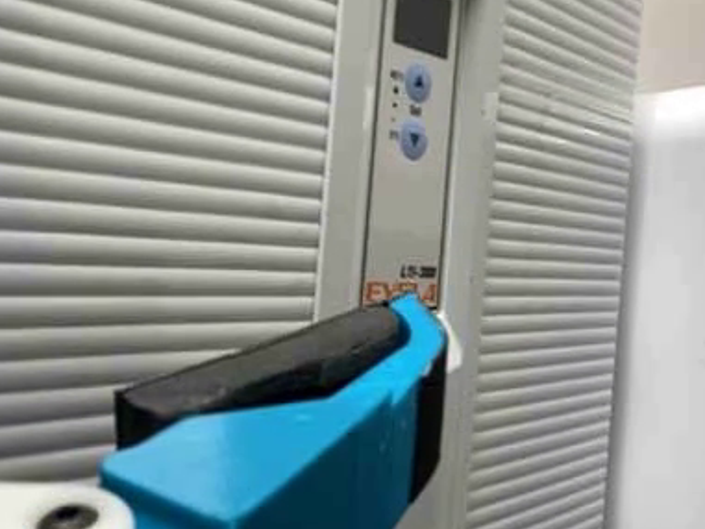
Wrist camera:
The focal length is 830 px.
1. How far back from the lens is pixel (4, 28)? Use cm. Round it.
roughly 17 centimetres
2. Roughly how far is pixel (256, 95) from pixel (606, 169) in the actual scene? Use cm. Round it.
roughly 19 centimetres
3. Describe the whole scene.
A pale appliance with horizontally ribbed panels fills most of the view, with a narrow vertical strip holding a dark display and two round blue arrow buttons. A blue and black gripper part reaches in from the bottom, partly covering orange-red lettering at the lower end of the strip. A plain white surface is visible along the right edge.
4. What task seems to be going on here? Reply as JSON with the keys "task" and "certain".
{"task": "moving a gripper up to the front of a ribbed appliance, possibly to open it or use its controls", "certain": false}
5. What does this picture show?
It shows a blue and black gripper part in front of a pale, ribbed appliance with a small control panel.
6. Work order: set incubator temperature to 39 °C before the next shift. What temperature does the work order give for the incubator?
The work order gives a temperature of 39 °C.
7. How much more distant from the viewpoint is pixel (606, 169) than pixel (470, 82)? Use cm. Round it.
roughly 7 centimetres
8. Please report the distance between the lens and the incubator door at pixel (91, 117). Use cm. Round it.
roughly 19 centimetres
